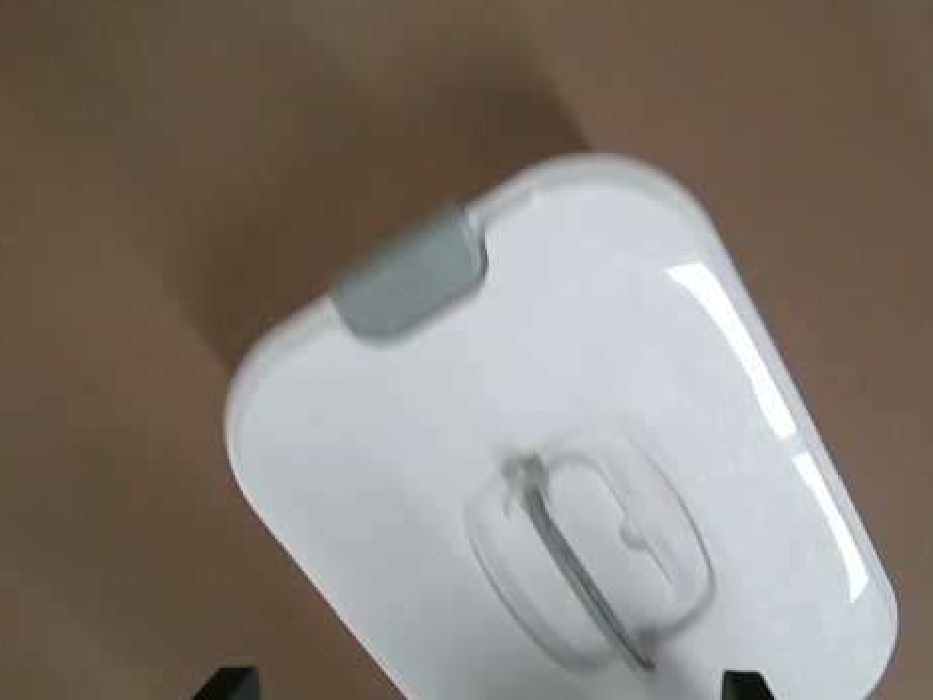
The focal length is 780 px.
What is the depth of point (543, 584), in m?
0.38
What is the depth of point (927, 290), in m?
0.51
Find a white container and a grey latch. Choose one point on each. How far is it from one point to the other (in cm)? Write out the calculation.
White container: pixel (557, 351), depth ≈ 33.9 cm
Grey latch: pixel (433, 264), depth ≈ 31.5 cm
Offset in the image plane ≈ 6.1 cm
Depth offset = 33.9 − 31.5 = 2.4 cm
Total distance = √(offset in the image plane² + depth offset²) = √(6.1² + 2.4²) = 6.6 cm
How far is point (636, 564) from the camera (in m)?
0.38
